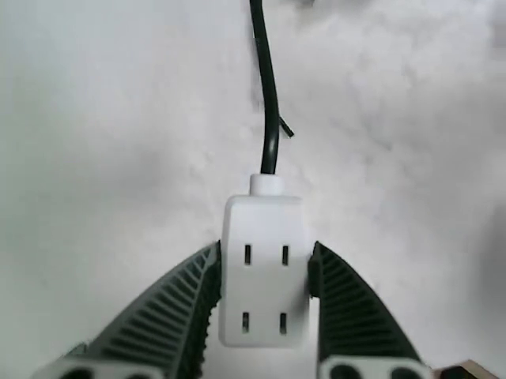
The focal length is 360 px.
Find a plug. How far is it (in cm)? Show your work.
Location: (266, 249)
Opposite edges: (262, 346), (268, 174)
Size in the image = sqrt((268 - 262)^2 + (346 - 174)^2) = 172 px
Actual size: about 5.8 cm
Distance from the camera = focal length * actual size / size in the image = 360 * 5.8 / 172 = 12.1 cm
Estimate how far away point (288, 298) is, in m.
0.12
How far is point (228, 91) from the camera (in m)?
0.23
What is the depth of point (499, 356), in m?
0.24
